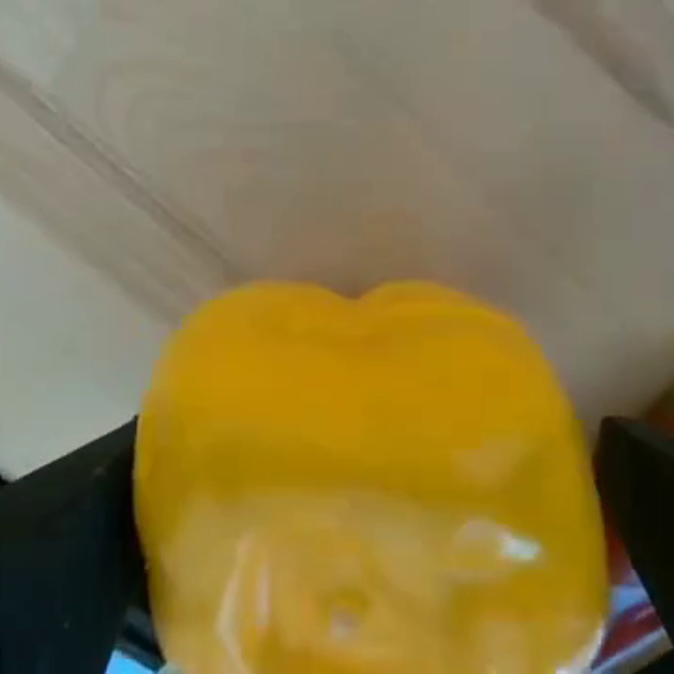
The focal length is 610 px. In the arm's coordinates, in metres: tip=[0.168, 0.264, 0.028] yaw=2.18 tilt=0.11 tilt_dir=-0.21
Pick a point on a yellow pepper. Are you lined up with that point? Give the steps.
Yellow pepper: pixel (371, 521)
Where the gripper would land: (385, 440)
Gap right in the image ≈ -0.002 m
Gap up in the image ≈ 0.009 m, ignoring height (the point only appears below the landing spot because of the viewpoint)
Image right, in the arm's axes = (cos(yaw), sin(yaw)) = (cos(2.18), sin(2.18)) = (-0.572, 0.820)
Image up, in the arm's axes = (-sin(yaw), cos(yaw)) = (-0.820, -0.572)
Move = gap right * image right + gap up * image up = -0.002 * (-0.572, 0.820) + 0.009 * (-0.820, -0.572) = (-0.006, -0.007) m
Target = tip + move = (0.168, 0.264) + (-0.006, -0.007) = (0.162, 0.257) m
Length of the move = sqrt((-0.006)^2 + (-0.007)^2) = 0.009 m
Lined up (within 0.02 m)? 0.009 < 0.02, so yes
